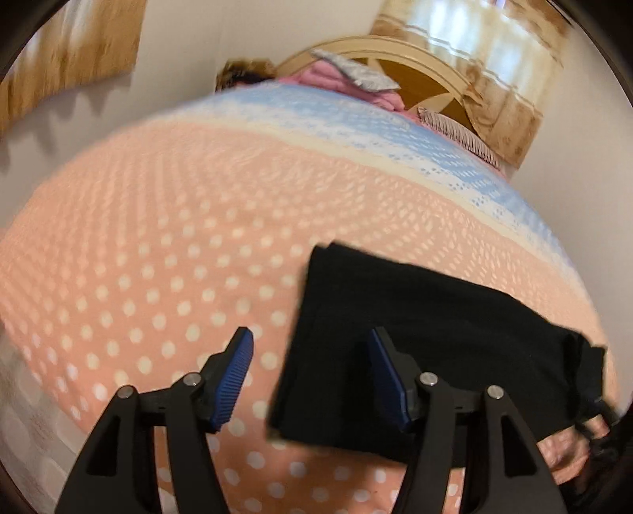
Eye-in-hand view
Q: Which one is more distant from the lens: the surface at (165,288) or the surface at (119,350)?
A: The surface at (165,288).
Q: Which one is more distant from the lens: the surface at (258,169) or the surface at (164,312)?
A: The surface at (258,169).
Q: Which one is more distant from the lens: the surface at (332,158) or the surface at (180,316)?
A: The surface at (332,158).
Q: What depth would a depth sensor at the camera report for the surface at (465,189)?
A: Around 18.0 inches.
